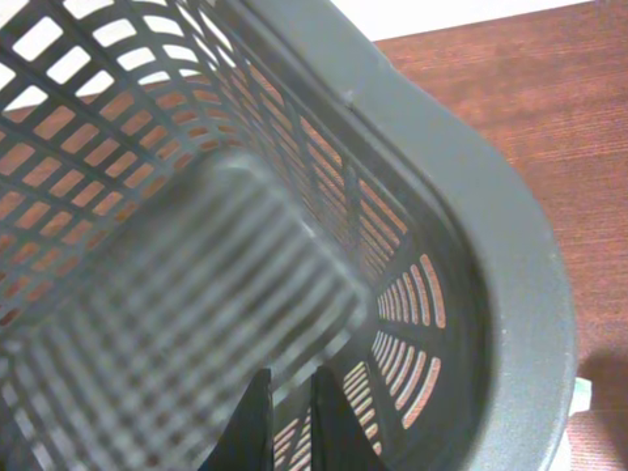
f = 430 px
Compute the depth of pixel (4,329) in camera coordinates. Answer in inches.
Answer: 15.4
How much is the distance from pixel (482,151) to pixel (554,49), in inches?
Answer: 14.5
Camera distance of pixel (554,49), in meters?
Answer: 0.396
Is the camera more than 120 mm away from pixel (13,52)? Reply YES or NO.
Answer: YES
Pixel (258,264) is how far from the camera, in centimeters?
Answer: 37.6
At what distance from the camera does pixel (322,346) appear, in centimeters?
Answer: 35.6
